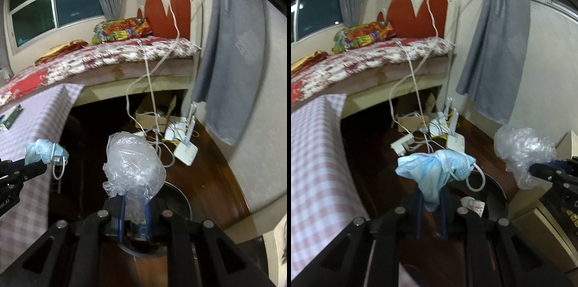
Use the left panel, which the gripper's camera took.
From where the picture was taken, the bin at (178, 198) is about 39 cm away.
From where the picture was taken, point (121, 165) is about 11 cm away.
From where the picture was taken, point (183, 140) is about 77 cm away.
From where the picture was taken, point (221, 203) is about 56 cm away.
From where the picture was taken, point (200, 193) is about 61 cm away.
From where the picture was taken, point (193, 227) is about 6 cm away.
